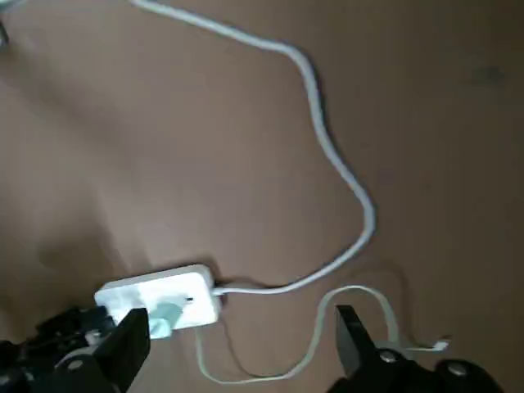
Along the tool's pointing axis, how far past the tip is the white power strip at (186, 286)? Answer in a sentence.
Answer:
The along-axis distance from the fingertips to the white power strip at (186, 286) works out to 29.4 cm.
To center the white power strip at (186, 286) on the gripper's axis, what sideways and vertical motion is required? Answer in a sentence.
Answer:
In the end effector's frame, pointing the fingers straight at the white power strip at (186, 286) calls for a shift of 10.4 cm to the left and 10.9 cm down.
